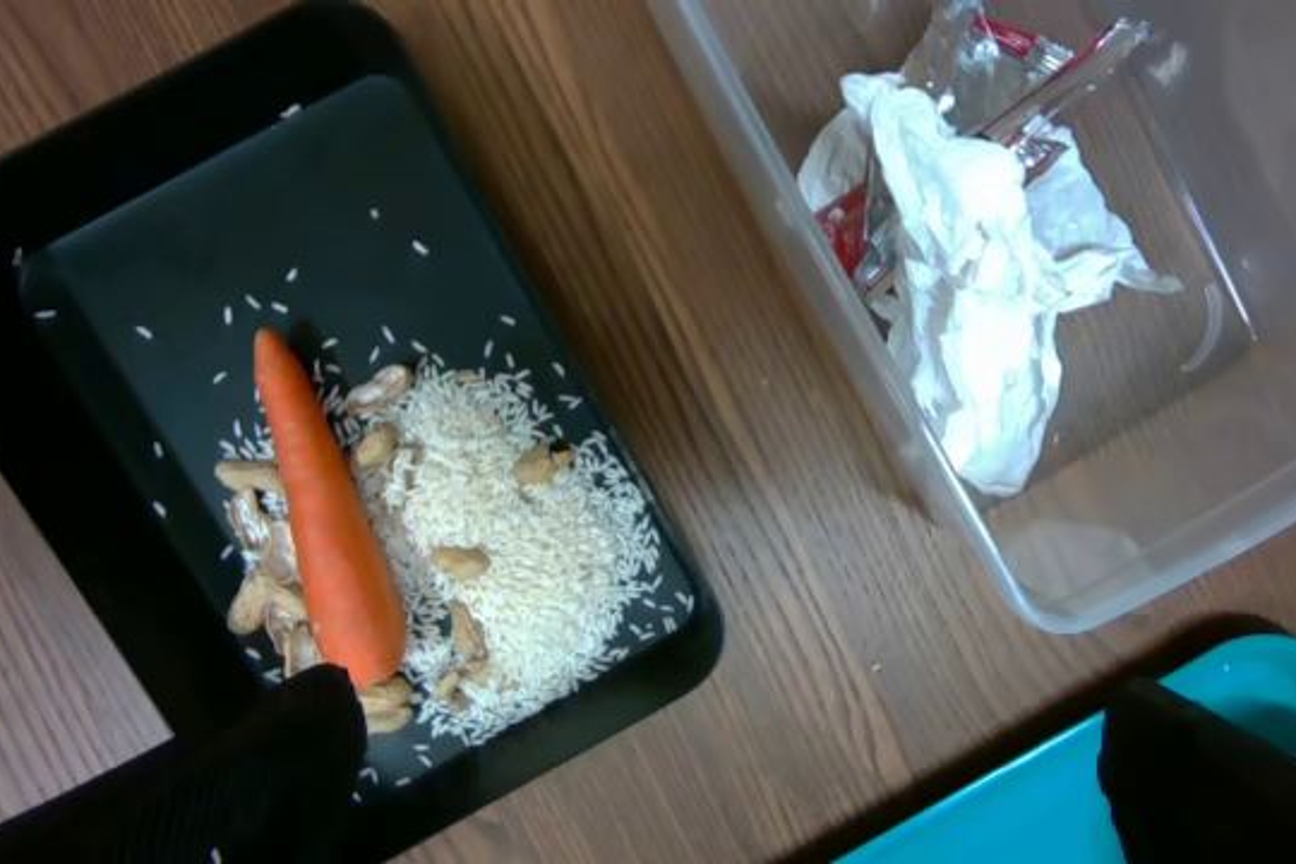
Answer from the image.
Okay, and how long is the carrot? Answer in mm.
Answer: From one end to the other, the carrot is roughly 137 millimetres.
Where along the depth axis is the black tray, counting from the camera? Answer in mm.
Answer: The camera sees the black tray at a depth of 292 millimetres.
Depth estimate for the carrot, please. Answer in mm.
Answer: The estimated depth of the carrot from the camera is 282 millimetres.
